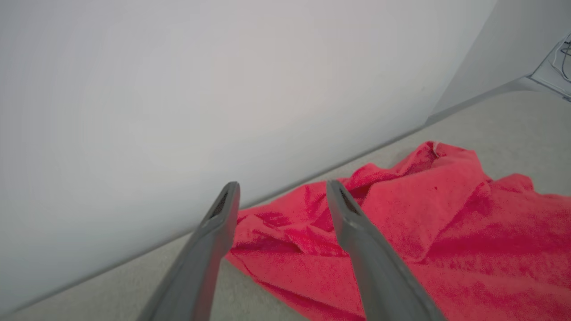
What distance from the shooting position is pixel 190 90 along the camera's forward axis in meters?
0.203

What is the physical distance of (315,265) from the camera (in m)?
0.201

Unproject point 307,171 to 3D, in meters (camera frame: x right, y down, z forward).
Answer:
(0.040, 0.028, 0.385)

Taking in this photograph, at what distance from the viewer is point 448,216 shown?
0.213 metres

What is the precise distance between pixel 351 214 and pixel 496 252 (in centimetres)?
22.4

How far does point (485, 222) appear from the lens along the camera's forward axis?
0.699 feet

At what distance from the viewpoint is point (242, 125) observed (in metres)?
0.258

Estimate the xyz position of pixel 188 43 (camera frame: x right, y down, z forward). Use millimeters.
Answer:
(-78, -92, 176)

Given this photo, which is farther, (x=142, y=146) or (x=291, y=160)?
(x=291, y=160)

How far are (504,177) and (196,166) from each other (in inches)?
14.52

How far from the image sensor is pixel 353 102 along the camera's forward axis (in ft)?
1.011

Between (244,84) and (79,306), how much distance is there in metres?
0.254

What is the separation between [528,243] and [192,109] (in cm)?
35.0

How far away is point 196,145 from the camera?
9.83 inches

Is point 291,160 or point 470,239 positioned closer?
point 470,239

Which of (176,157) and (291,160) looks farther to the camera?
(291,160)

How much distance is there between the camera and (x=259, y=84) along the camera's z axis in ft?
0.751
